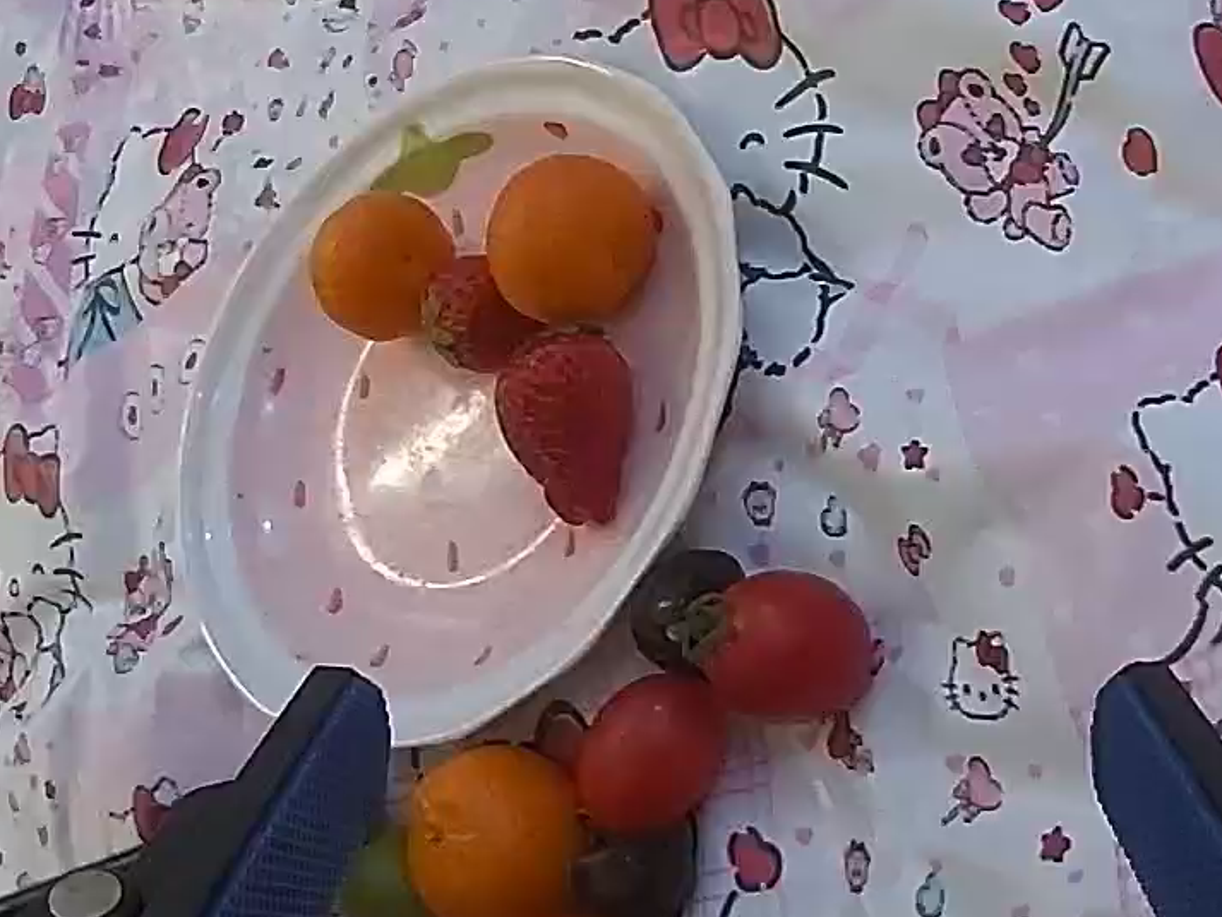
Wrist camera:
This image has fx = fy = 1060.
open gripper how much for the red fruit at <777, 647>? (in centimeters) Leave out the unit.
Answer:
3.6
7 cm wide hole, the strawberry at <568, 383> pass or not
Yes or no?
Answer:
yes
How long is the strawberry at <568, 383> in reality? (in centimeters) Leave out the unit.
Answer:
4.5
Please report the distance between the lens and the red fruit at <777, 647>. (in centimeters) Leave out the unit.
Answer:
19.4
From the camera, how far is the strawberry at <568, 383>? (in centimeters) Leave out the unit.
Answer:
24.4
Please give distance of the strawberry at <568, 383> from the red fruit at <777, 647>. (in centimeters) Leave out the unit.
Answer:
8.5
